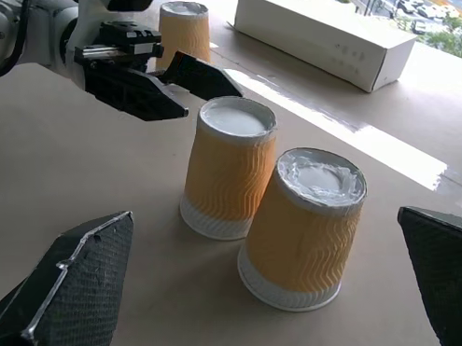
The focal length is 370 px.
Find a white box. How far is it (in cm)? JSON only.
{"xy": [327, 39], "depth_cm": 51.3}
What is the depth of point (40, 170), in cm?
31.1
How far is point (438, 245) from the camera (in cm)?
8.3
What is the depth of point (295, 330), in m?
0.223
